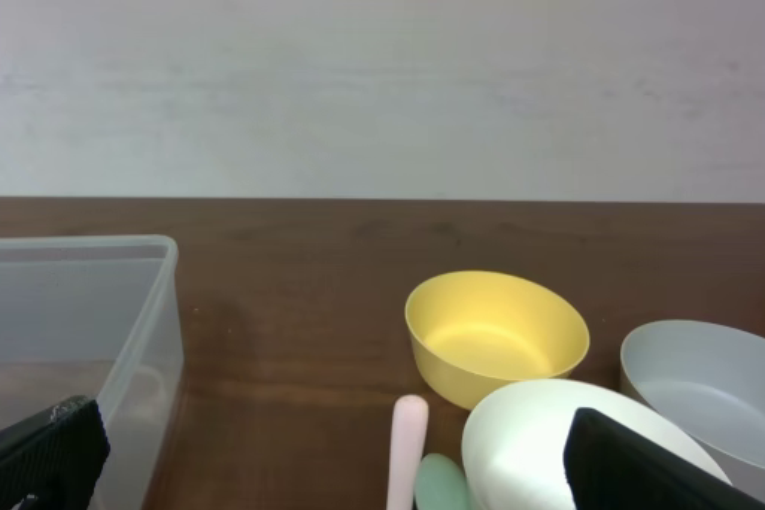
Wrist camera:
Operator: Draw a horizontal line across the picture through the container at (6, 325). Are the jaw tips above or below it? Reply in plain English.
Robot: The jaw tips appear below the container at (6, 325) in the picture.
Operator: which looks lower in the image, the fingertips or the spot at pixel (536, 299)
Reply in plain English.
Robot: In the image, the fingertips appear lower than the spot at pixel (536, 299).
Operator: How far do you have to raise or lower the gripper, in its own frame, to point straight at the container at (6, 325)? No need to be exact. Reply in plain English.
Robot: The gripper should go 0.11 m down.
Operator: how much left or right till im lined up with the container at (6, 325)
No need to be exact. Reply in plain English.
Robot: I'd say 0.23 m to the left.
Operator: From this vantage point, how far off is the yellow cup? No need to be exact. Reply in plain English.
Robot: 0.38 m, roughly.
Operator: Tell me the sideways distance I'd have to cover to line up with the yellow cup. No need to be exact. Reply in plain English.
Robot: Maybe 0.13 m to the right.
